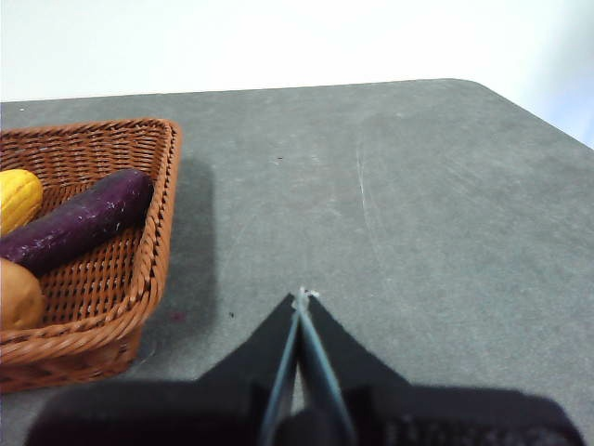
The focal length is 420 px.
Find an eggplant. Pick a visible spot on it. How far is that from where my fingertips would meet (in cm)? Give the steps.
Where the fingertips would meet: at (307, 322), depth ≈ 12.3 cm
Eggplant: at (114, 204), depth ≈ 32.1 cm
Ahead = object depth - fingertip depth = 32.1 - 12.3 = 19.8 cm
Right of the fingertips ≈ -14.6 cm
Down from the fingertips ≈ -4.2 cm
Distance = sqrt(ahead^2 + right^2 + down^2) = sqrt(19.8^2 + (-14.6)^2 + (-4.2)^2) = 25.0 cm
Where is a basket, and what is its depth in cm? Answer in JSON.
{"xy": [102, 296], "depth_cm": 28.4}
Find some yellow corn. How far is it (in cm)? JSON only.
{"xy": [21, 190], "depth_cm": 33.5}
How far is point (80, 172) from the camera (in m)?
0.408
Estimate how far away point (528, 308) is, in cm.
29.3
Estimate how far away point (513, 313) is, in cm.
28.9
